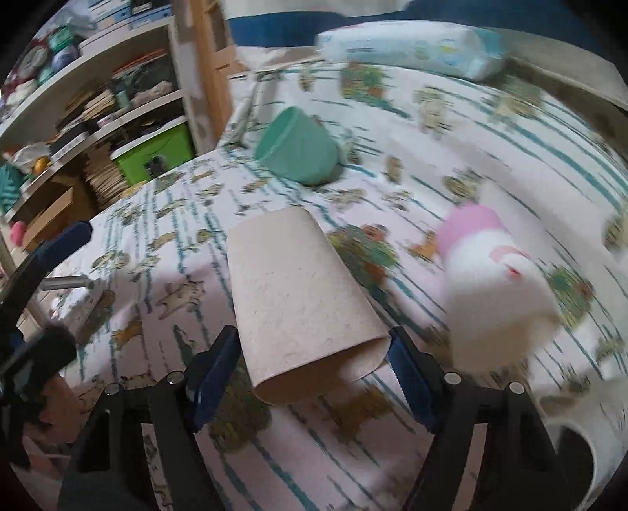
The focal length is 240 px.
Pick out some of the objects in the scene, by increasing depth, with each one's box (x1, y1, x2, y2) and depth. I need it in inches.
pink and white cup: [436, 204, 560, 373]; 3.6 in
white cardboard tube: [227, 207, 390, 404]; 3.9 in
green cup: [254, 107, 339, 186]; 10.2 in
green storage box: [110, 116, 194, 186]; 37.1 in

